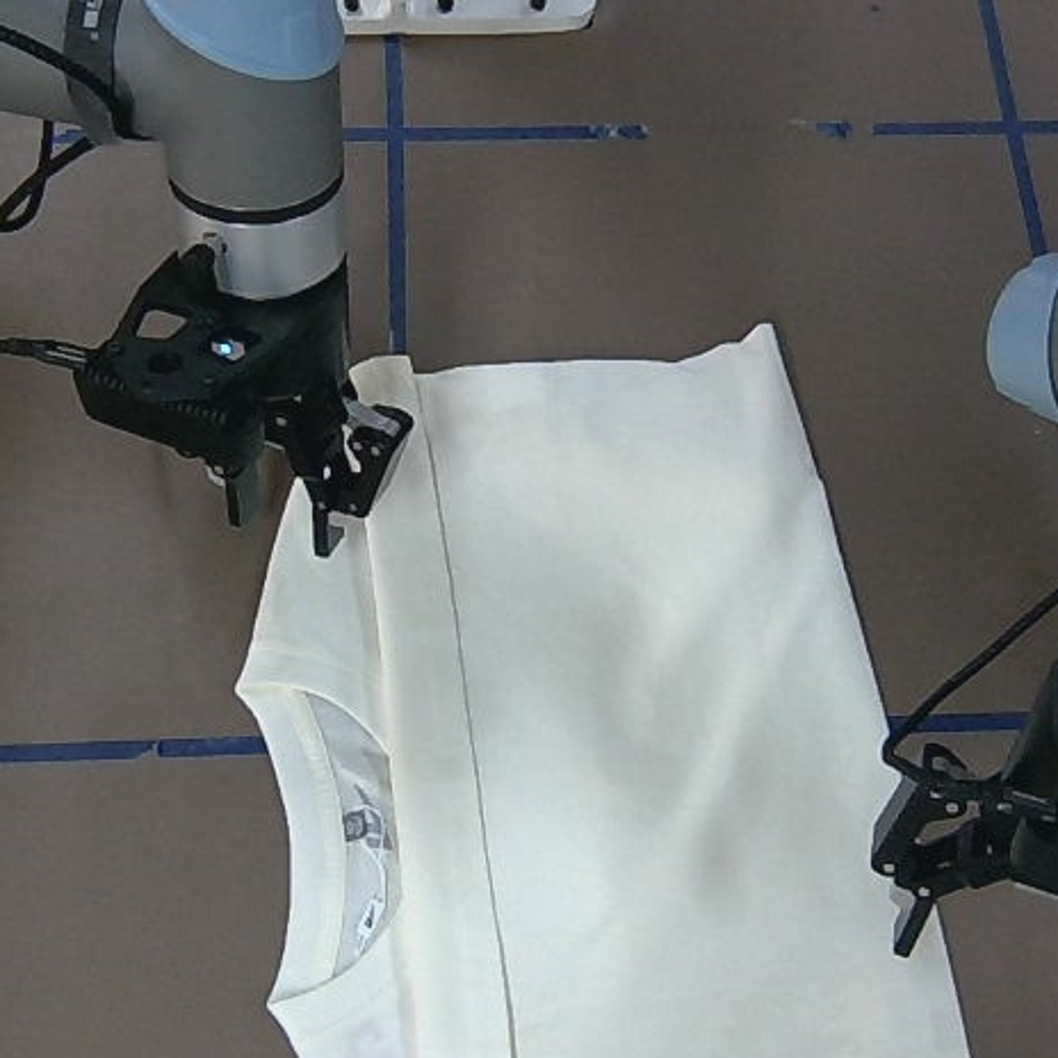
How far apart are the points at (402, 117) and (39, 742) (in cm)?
45.3
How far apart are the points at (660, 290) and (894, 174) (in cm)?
18.1
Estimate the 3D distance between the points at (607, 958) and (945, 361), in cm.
41.5
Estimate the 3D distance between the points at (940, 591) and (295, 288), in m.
0.41
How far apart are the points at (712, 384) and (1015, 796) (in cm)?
32.7
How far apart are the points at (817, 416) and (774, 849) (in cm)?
26.2
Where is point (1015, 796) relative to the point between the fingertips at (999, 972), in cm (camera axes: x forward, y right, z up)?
-6.0, -1.2, 9.0
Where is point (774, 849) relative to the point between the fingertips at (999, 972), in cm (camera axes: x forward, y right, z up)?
8.6, -8.9, 3.9
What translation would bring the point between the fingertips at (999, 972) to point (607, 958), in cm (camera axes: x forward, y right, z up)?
5.6, -17.6, -0.9
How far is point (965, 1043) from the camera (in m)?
0.77
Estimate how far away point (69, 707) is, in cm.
83.6
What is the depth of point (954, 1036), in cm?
76.7
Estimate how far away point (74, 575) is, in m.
0.86
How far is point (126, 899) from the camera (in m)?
0.79
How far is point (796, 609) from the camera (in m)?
0.85
